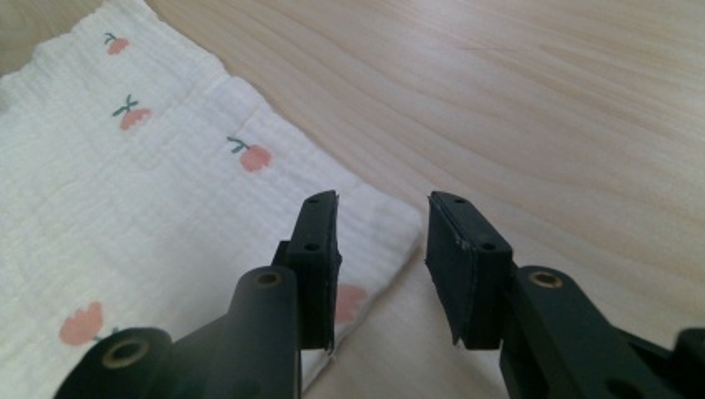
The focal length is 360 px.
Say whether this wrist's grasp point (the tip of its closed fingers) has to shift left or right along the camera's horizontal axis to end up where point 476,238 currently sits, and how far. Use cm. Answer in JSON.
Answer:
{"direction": "right", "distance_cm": 1.7}

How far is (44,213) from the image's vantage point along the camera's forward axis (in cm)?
17.1

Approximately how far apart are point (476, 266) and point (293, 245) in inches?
1.48

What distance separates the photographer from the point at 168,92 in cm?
20.0

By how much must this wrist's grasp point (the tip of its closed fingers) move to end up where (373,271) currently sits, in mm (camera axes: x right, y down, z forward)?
(-1, 20, 18)

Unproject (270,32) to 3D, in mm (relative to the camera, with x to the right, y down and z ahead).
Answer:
(-48, -98, 211)

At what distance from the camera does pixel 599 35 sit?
0.549ft

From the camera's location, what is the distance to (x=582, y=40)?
0.168 metres

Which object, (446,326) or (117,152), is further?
(117,152)

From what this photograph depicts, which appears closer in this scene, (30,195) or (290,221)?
(290,221)

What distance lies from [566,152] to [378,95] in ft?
0.275

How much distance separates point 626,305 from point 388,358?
0.076m

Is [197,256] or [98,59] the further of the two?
[98,59]

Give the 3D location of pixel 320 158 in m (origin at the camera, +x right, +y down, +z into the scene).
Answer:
(-0.014, -0.018, 0.159)

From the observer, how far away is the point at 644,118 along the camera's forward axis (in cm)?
14.2

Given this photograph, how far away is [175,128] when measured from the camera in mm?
184

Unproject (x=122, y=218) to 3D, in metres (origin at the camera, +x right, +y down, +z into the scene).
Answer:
(-0.103, 0.009, 0.161)

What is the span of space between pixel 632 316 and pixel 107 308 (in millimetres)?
185

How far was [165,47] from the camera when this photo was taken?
22.2 centimetres

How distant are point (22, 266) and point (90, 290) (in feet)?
0.132

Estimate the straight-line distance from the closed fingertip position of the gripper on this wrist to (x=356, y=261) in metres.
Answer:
0.028

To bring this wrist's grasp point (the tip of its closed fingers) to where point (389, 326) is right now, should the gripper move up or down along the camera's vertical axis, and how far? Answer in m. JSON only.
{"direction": "down", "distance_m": 0.036}

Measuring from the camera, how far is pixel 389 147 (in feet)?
0.512

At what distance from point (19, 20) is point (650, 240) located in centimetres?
40.9

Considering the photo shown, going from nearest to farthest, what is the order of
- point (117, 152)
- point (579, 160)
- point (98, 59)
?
point (579, 160) → point (117, 152) → point (98, 59)

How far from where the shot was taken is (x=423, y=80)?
17.2cm

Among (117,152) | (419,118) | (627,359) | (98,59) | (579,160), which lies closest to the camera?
(627,359)
